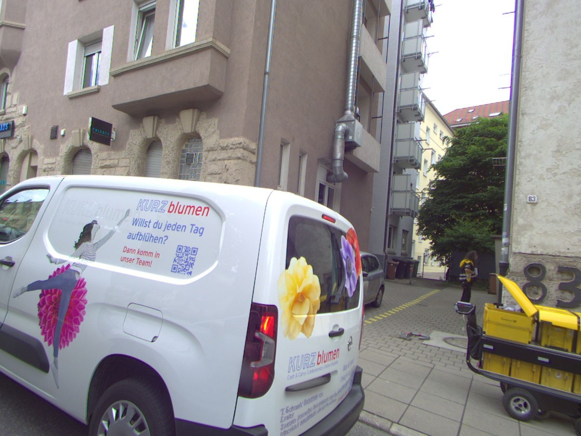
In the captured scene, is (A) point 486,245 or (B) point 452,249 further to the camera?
(B) point 452,249

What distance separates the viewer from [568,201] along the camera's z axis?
4.97 m

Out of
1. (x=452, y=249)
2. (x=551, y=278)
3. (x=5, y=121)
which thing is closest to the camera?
(x=551, y=278)

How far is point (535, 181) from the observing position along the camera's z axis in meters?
5.17

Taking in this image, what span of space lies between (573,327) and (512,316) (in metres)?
0.56

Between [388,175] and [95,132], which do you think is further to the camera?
[388,175]

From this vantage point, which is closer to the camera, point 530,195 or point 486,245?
point 530,195

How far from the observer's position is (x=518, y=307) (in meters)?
4.26

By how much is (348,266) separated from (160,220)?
1583mm

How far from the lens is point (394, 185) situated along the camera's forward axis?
20.0 m

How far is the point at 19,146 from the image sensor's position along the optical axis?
523 inches

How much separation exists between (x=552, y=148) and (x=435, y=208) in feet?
58.5

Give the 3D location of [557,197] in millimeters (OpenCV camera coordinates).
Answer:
(3644, -271, 5025)

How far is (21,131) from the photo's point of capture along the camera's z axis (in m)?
13.3

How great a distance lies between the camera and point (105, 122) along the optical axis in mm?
10095

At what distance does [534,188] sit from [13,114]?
55.8 ft

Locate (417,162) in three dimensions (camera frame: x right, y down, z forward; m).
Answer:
(7.11, -2.97, 20.49)

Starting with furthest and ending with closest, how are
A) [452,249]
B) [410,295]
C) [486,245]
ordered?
[452,249] > [486,245] > [410,295]

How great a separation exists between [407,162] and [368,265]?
62.0ft

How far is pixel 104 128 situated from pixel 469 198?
62.7ft

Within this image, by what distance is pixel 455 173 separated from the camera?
2289cm

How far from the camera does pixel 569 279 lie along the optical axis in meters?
4.76

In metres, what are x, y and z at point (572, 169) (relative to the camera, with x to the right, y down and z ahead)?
(3.79, -0.62, 4.97)
